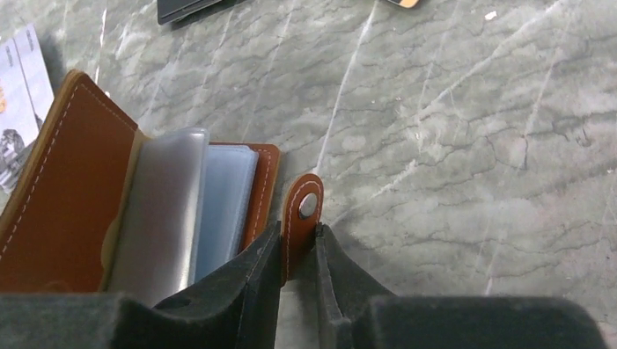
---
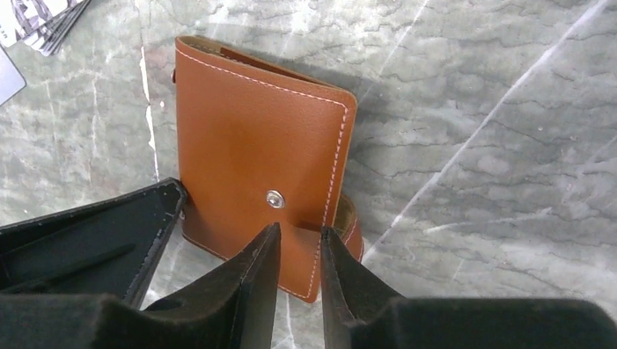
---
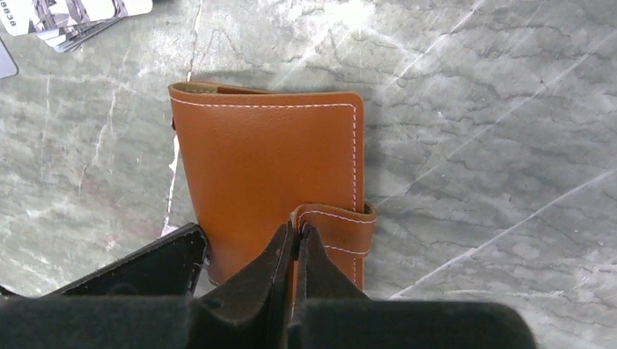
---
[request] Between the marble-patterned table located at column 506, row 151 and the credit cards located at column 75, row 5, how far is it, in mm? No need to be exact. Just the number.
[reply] 165
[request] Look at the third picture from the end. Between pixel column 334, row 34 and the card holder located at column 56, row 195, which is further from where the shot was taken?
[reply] pixel column 334, row 34
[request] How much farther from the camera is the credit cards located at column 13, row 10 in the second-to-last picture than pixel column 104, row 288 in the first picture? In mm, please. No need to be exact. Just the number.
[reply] 33
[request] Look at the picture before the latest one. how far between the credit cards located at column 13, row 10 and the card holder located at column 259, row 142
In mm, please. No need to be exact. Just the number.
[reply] 131
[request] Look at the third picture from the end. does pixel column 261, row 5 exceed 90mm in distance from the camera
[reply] Yes.
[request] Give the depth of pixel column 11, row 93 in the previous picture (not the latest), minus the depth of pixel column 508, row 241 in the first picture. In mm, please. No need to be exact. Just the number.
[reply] 86
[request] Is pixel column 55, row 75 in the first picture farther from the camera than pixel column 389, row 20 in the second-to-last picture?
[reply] Yes.
